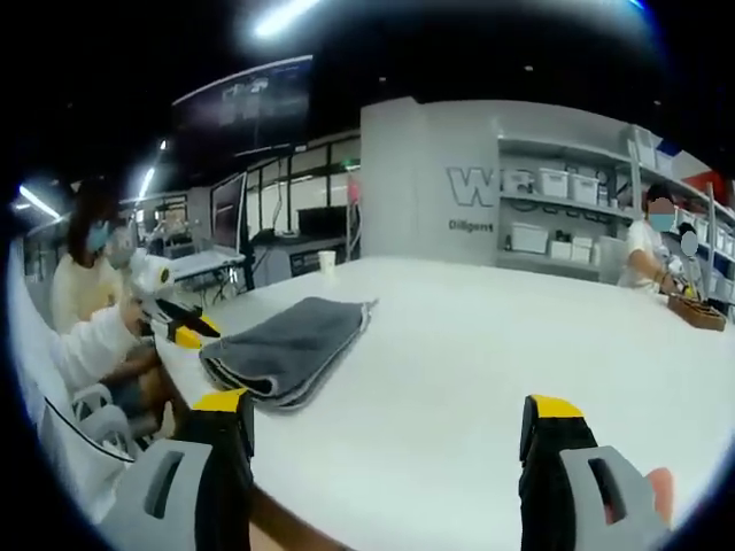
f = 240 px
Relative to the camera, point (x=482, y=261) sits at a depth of 9 ft.
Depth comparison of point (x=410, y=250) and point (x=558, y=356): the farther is point (x=410, y=250).
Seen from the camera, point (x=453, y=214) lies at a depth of 9 ft.
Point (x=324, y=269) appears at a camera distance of 3 ft.
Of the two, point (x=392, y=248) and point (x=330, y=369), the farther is point (x=392, y=248).
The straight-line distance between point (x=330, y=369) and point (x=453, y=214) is 9 ft.
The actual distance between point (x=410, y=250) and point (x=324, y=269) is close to 7 ft.
